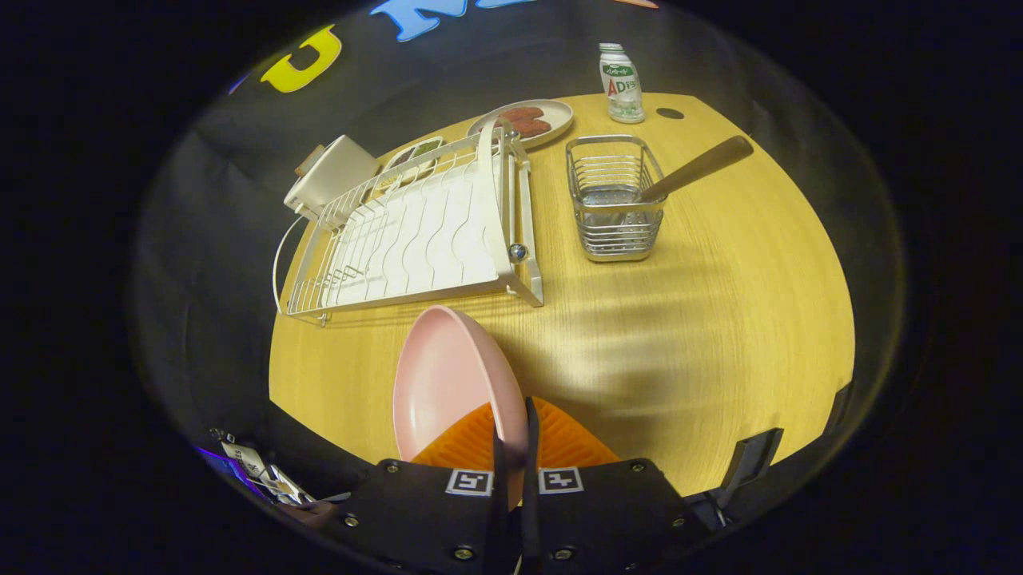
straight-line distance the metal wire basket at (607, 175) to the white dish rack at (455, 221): 205 mm.
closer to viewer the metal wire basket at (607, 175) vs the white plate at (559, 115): The metal wire basket.
